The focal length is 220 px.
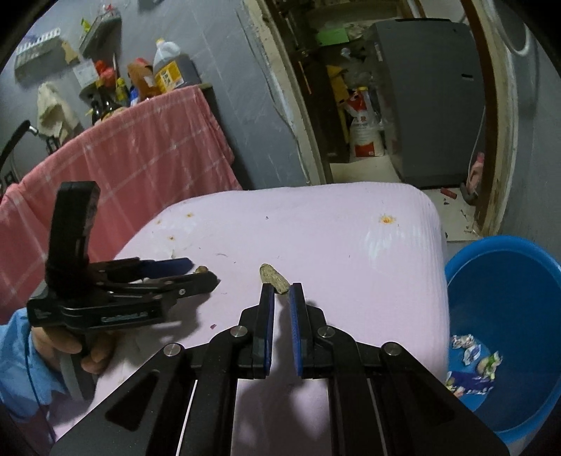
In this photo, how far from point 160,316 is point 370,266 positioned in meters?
0.150

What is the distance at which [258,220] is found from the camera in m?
0.245

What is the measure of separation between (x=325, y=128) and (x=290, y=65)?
90.1 cm

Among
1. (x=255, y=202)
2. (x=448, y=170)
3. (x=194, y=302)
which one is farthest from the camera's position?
(x=448, y=170)

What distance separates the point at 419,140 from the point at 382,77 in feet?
1.182

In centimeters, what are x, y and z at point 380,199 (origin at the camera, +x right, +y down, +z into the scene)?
(10.2, -3.5, 19.8)

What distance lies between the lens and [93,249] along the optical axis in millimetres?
296

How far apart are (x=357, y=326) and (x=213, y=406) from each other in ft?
0.308

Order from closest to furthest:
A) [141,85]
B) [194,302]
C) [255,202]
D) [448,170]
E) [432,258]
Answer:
[432,258]
[194,302]
[255,202]
[141,85]
[448,170]

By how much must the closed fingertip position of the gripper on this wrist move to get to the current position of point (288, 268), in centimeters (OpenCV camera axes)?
(0.7, -0.9, 3.9)

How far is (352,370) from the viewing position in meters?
0.053

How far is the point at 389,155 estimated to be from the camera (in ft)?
4.042

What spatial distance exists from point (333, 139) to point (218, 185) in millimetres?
1069

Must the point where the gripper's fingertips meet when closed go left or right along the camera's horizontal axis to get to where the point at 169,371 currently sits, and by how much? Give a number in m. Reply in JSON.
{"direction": "left", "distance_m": 0.035}

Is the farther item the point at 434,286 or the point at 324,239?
the point at 324,239

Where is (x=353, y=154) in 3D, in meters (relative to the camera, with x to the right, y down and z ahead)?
(0.543, -0.574, 1.424)

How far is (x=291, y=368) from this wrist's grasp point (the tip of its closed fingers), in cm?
4.7

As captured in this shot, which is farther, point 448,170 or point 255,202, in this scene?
point 448,170

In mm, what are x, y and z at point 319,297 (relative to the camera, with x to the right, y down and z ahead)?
(27, 42, 136)

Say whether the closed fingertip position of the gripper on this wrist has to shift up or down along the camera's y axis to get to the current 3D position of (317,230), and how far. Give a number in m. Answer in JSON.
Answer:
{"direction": "up", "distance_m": 0.040}

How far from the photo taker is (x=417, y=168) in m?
0.861

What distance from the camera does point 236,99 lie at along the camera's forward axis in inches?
22.77

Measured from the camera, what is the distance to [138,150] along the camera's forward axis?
1.217 ft

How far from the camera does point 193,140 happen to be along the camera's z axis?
50.9cm

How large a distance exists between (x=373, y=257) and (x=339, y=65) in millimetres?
1559

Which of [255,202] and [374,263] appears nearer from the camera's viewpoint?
[374,263]

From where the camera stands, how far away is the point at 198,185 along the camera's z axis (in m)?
0.541
